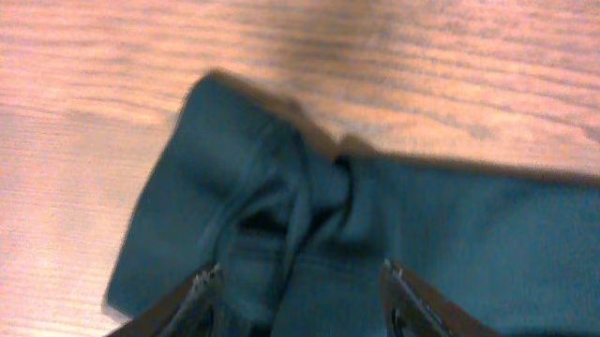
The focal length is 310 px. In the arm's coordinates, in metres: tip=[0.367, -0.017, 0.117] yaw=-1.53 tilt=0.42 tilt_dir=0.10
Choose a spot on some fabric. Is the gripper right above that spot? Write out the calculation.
Fabric: pixel (298, 219)
Spot straight below the gripper: (305, 213)
Error right in the image ~ -0.004 m
Error up in the image ~ -0.005 m
Image right, in the arm's axes = (cos(yaw), sin(yaw)) = (cos(-1.53), sin(-1.53)) = (0.041, -0.999)
Image up, in the arm's axes = (-sin(yaw), cos(yaw)) = (0.999, 0.041)
Move = error right * image right + error up * image up = -0.004 * (0.041, -0.999) + (-0.005) * (0.999, 0.041) = (-0.005, 0.004) m
New position = tip + move = (0.367, -0.017) + (-0.005, 0.004) = (0.362, -0.013) m
Distance to move = sqrt((-0.005)**2 + 0.004**2) = 0.006 m
Lined up (within 0.02 m)? 0.006 < 0.02, so yes
